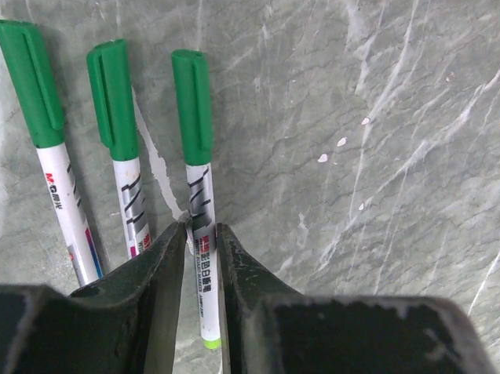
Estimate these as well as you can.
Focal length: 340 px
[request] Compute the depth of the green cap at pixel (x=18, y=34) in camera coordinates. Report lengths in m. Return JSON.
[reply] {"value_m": 0.105}
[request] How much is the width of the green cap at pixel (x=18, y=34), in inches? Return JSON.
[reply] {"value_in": 0.5}
